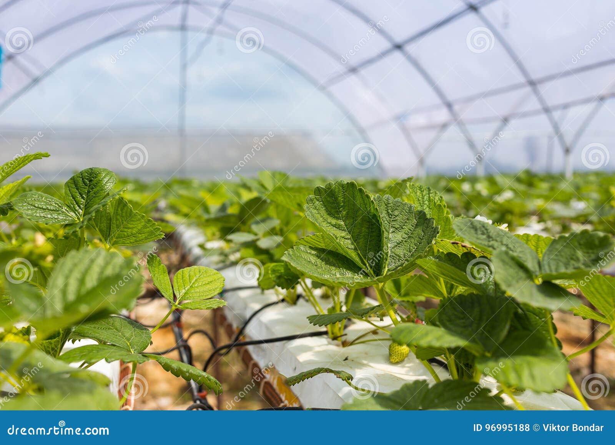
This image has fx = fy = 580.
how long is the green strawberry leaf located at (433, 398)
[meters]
I make the green strawberry leaf located at (433, 398) about 0.126 m.
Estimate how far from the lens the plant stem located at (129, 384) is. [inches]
Looks like 19.2 in.
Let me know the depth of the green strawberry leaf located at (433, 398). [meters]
Estimated at 0.466 m.
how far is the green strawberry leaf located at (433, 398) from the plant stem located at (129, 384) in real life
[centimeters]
About 25.3 cm apart.
